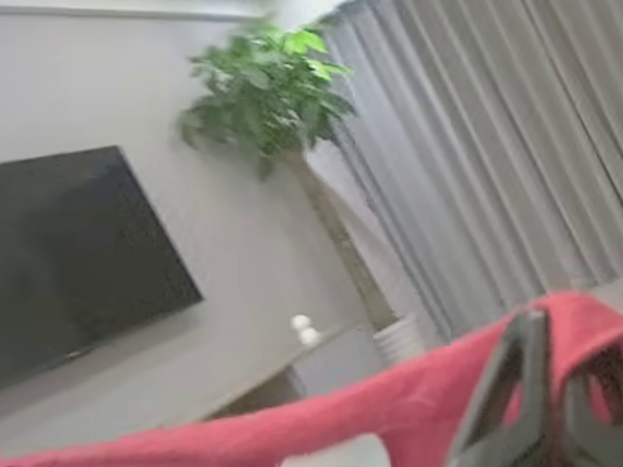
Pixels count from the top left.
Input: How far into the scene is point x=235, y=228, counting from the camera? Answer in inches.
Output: 143.7
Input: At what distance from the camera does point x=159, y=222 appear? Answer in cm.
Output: 326.0
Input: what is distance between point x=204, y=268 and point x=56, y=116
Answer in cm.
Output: 79.9
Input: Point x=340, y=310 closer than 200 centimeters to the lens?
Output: no
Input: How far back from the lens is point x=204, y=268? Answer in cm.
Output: 341.9
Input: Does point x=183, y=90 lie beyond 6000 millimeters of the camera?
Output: no
